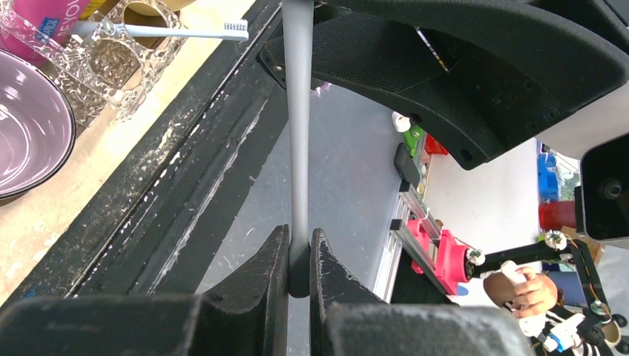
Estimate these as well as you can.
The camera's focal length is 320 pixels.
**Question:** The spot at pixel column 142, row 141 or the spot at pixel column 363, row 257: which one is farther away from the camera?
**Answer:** The spot at pixel column 363, row 257

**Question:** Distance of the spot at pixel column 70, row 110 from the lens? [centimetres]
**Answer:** About 20.4 cm

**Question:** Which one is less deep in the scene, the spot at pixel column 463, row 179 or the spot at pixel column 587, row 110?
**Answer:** The spot at pixel column 587, row 110

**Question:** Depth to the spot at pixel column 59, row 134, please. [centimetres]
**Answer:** About 20.9 cm

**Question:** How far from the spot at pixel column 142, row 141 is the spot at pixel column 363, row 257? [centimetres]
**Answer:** About 47.5 cm

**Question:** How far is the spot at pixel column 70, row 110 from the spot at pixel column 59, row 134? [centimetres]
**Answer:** About 1.9 cm

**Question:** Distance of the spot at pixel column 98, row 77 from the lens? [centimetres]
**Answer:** About 22.3 cm

